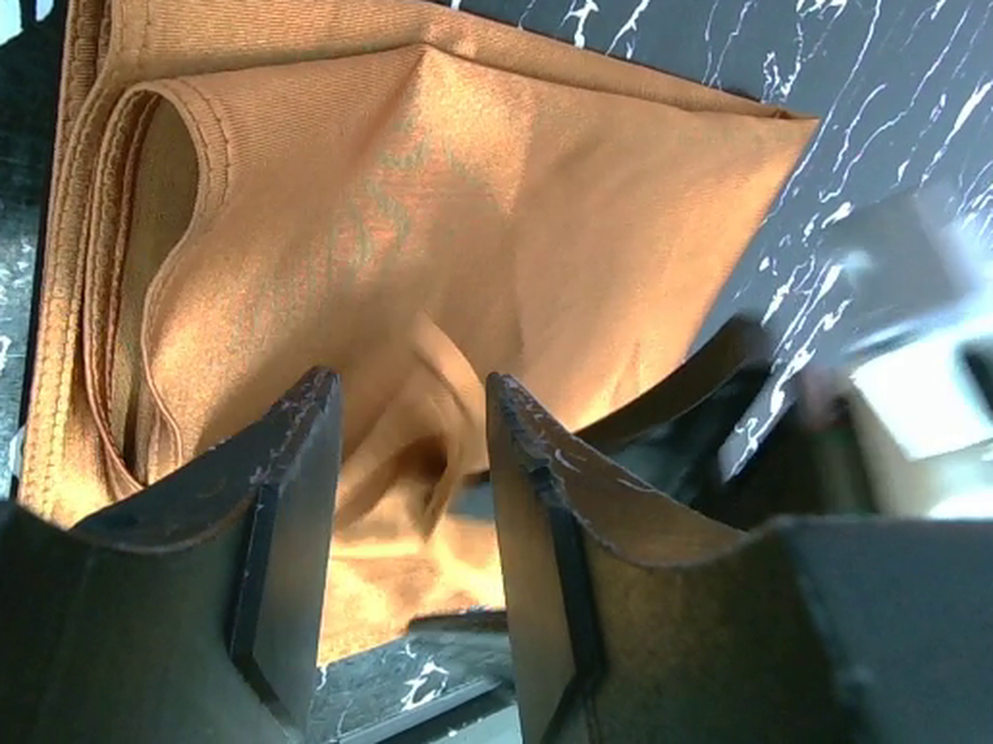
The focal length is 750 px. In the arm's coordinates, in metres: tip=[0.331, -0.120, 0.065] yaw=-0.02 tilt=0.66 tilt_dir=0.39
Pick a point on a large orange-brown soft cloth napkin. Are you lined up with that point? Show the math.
Large orange-brown soft cloth napkin: pixel (409, 195)
Going straight down, the gripper lands at: (303, 271)
Error right in the picture ≈ 0.031 m
Error up in the picture ≈ 0.011 m
Picture right, in the arm's axes = (cos(yaw), sin(yaw)) = (cos(-0.02), sin(-0.02)) = (1.000, -0.020)
Picture up, in the arm's axes = (-sin(yaw), cos(yaw)) = (0.020, 1.000)
Move = error right * picture right + error up * picture up = 0.031 * (1.000, -0.020) + 0.011 * (0.020, 1.000) = (0.031, 0.010) m
Goal = tip + move = (0.331, -0.120) + (0.031, 0.010) = (0.362, -0.110) m
Length of the move = sqrt(0.031^2 + 0.010^2) = 0.033 m
Lined up (within 0.02 m)? 0.033 >= 0.02, so no
